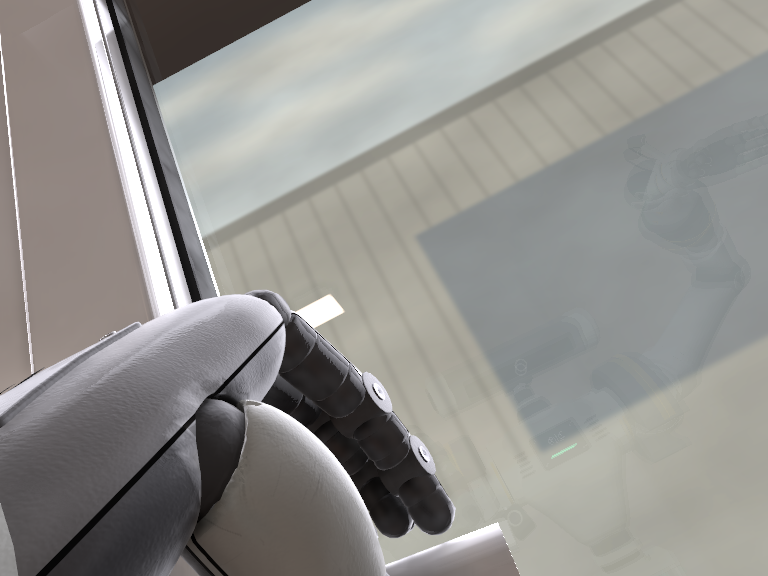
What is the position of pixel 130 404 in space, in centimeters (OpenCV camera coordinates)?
(-3.2, 1.5, 6.5)

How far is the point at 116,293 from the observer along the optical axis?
0.221m

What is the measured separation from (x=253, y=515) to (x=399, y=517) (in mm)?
82

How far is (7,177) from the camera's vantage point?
1.003 feet

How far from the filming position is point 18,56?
1.038 ft

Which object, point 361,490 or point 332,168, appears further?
point 332,168

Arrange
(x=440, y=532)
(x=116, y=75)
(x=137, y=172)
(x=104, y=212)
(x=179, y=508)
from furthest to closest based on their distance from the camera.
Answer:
(x=116, y=75), (x=137, y=172), (x=104, y=212), (x=440, y=532), (x=179, y=508)

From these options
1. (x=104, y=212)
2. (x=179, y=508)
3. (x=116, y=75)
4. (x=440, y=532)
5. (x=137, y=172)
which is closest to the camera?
(x=179, y=508)

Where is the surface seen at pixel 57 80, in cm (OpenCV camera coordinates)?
(-19.1, -12.1, 29.6)

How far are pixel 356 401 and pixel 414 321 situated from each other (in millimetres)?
1890

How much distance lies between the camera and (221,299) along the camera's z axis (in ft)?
0.340

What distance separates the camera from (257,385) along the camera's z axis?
0.091 m

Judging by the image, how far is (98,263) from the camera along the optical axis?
9.09 inches

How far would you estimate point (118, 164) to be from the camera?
257 mm

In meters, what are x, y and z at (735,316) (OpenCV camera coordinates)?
(1.213, 0.098, 1.749)

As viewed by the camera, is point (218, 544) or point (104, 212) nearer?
point (218, 544)

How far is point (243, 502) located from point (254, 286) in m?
2.258

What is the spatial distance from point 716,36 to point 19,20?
271.4cm

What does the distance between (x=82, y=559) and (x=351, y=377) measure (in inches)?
3.27

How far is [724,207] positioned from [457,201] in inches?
39.74

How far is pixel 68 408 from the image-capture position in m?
0.061

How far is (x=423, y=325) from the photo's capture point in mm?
1999

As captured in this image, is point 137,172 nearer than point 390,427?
No
